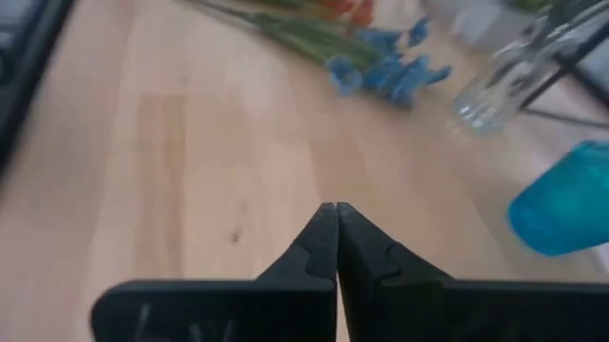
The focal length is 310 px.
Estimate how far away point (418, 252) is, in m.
0.219
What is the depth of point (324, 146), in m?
0.255
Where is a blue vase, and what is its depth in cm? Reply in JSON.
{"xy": [559, 210], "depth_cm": 23.1}
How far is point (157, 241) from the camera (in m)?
0.173
